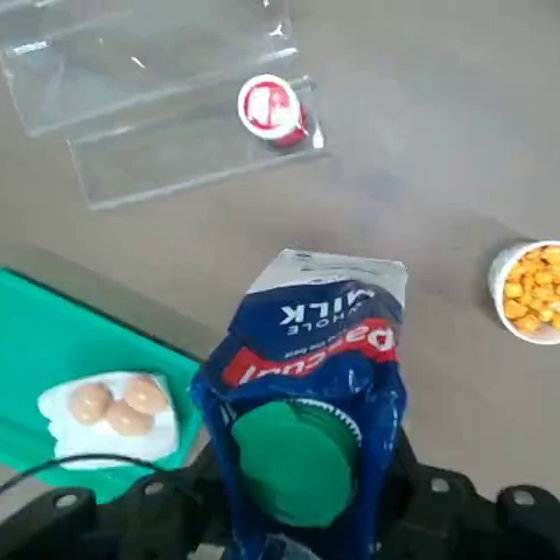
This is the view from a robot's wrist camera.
The green cap at 299,448 has a width of 2.7 cm.
